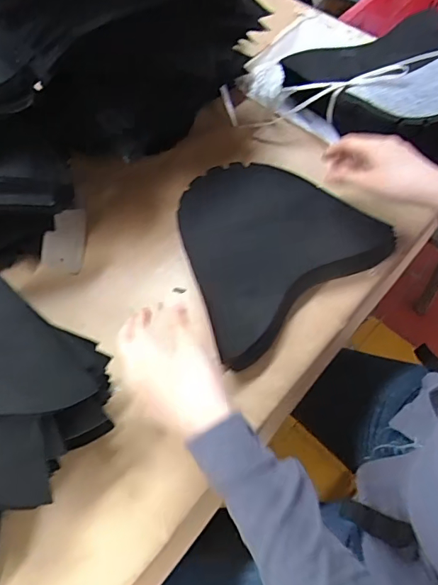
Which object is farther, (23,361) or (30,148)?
(30,148)

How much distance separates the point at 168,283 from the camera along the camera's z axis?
1.969 feet

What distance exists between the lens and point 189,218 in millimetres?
596

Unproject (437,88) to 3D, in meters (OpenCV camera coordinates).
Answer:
(0.280, -0.261, 0.595)

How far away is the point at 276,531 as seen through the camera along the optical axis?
365 mm

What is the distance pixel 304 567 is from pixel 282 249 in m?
0.34

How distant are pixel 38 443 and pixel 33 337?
10.0 cm

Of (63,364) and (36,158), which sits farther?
(36,158)

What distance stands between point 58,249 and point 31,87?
0.20 m

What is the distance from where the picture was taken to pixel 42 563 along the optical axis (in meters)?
0.48

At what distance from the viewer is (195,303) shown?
1.914ft

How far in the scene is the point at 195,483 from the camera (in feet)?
1.62

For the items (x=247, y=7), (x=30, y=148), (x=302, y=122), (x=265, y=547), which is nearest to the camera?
(x=265, y=547)

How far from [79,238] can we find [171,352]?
274 mm

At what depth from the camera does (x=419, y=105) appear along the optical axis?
585 millimetres

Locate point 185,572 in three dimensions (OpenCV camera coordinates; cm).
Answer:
(-4.3, 35.8, 61.1)

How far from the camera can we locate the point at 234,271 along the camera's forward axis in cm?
58.3

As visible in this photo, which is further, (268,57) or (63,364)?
(268,57)

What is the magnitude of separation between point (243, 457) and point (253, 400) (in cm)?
15.7

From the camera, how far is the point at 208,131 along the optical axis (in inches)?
27.21

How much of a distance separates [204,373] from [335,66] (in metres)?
0.49

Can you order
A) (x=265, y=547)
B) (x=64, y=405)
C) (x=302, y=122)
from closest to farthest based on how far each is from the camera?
1. (x=265, y=547)
2. (x=64, y=405)
3. (x=302, y=122)

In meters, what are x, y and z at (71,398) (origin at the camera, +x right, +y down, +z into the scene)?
(-0.140, 0.100, 0.445)
